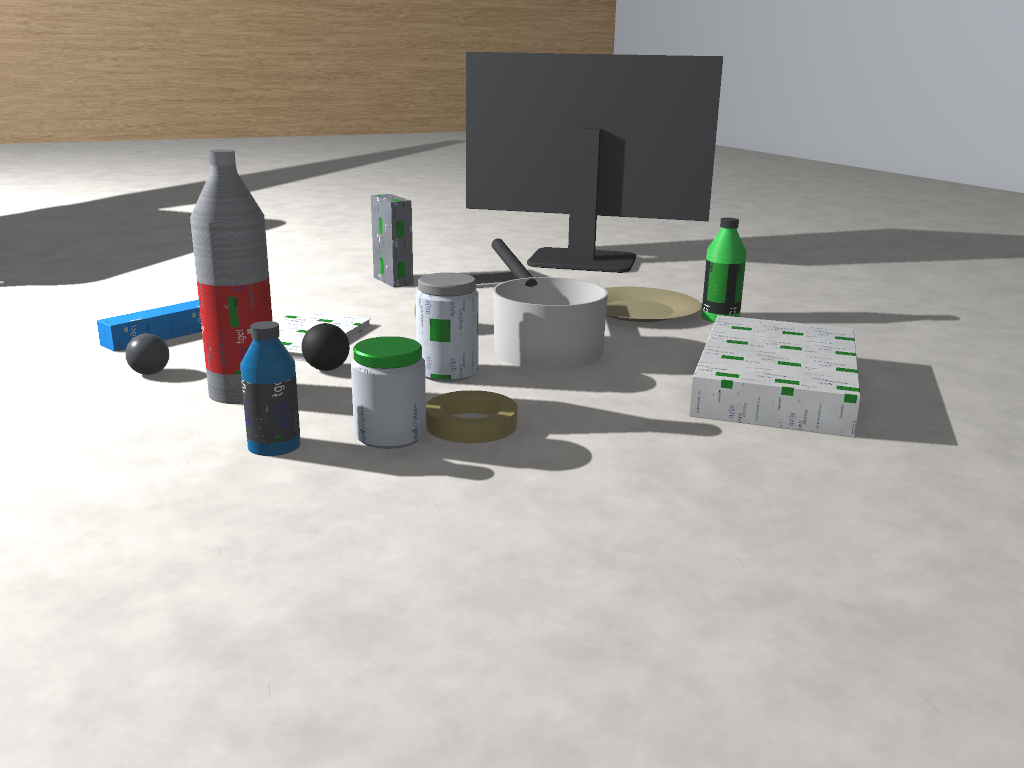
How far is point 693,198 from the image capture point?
1890 mm

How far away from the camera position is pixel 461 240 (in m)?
2.184

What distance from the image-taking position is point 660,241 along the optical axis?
221.0 centimetres

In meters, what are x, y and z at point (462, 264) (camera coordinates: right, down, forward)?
(-0.105, -0.253, 1.945)

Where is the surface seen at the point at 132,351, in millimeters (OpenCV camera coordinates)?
(-512, -44, 1242)

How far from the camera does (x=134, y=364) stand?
4.088ft

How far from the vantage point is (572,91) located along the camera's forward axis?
1.872 m

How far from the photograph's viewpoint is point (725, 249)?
152.0 centimetres

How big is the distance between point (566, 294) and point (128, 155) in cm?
287.0

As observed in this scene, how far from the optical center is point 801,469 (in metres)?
1.019

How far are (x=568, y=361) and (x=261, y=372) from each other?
1.577 ft

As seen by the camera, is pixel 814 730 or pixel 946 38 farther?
pixel 946 38

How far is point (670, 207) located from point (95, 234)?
4.417ft

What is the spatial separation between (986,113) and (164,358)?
297.2 centimetres

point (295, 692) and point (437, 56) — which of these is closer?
point (295, 692)

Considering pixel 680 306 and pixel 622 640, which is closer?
pixel 622 640

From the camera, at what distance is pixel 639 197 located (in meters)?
1.913
